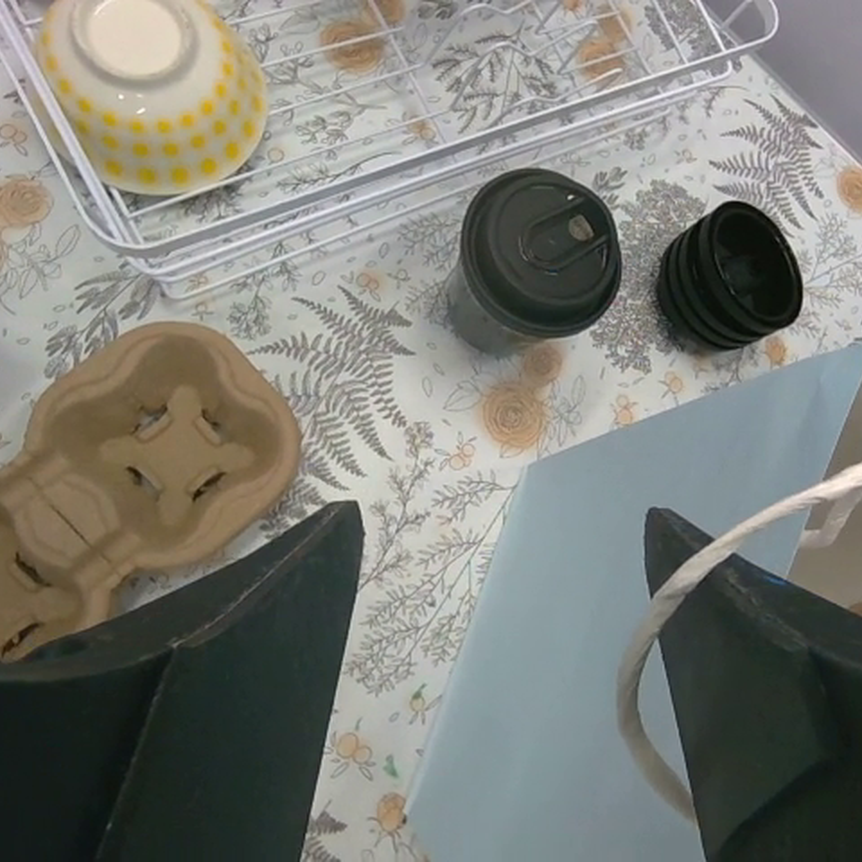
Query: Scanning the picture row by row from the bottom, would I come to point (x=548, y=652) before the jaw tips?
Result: Yes.
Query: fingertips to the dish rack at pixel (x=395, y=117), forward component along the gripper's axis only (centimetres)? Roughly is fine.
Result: 37 cm.
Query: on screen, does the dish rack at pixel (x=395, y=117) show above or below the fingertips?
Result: Above.
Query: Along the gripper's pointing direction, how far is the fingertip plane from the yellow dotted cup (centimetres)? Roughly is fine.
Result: 27 cm.
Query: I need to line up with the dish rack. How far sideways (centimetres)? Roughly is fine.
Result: Left 7 cm.
